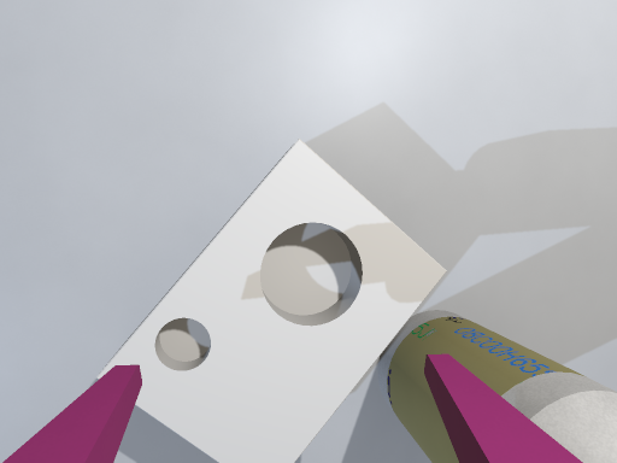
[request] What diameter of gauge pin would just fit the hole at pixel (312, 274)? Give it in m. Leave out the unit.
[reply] 0.044
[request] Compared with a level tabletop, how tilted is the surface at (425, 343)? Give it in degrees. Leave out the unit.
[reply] 90
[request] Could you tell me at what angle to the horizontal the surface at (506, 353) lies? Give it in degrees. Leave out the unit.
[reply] 90
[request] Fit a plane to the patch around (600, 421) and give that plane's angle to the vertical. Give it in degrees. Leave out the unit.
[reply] 34
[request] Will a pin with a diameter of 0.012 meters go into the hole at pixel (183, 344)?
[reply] yes
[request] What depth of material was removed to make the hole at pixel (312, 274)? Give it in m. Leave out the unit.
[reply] 0.018
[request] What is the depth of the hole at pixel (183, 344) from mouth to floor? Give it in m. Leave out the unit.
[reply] 0.011
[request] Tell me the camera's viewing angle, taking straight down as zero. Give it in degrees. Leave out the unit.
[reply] 10
